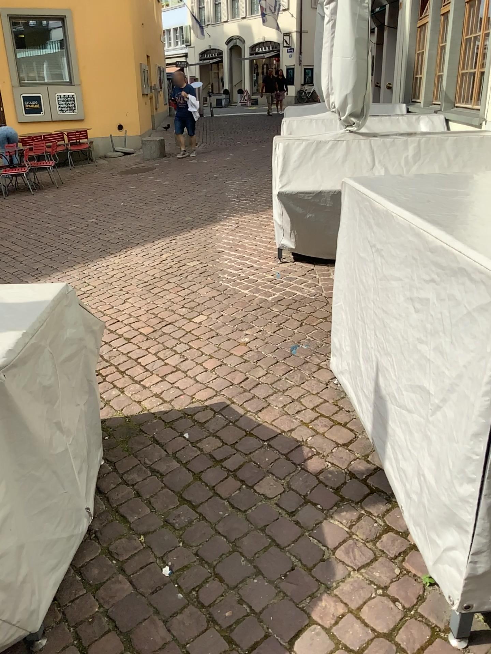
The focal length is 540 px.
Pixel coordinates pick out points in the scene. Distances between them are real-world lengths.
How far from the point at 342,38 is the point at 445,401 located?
11.9ft

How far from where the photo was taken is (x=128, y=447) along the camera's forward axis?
2.40 meters

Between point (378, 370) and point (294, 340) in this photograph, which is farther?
point (294, 340)

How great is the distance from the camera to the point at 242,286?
13.3ft

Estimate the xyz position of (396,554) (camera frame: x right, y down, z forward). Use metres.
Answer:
(0.48, 0.74, 1.72)

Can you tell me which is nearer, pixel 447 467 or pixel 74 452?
pixel 447 467

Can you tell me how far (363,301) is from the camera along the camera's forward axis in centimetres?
212

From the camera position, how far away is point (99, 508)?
6.71 ft

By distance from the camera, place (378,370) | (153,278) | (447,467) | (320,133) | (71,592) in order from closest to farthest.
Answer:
(447,467) → (71,592) → (378,370) → (320,133) → (153,278)

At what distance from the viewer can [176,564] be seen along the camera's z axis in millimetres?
1781

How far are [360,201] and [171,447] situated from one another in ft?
4.26

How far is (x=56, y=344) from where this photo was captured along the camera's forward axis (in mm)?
1676

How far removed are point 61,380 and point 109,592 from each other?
0.68 metres

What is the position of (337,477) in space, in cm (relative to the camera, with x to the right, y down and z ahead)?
(36, 61, 208)

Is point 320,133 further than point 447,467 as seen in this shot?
Yes

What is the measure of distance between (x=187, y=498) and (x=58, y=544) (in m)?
0.54

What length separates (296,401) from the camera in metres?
2.58

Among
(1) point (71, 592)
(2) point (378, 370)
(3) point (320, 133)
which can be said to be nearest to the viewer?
(1) point (71, 592)

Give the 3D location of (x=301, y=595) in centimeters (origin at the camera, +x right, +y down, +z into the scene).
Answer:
(17, 83, 163)

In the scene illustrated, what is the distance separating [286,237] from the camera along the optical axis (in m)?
4.30

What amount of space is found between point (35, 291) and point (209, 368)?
4.14 ft

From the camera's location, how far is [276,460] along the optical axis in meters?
2.22

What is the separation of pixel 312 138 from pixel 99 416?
2662mm
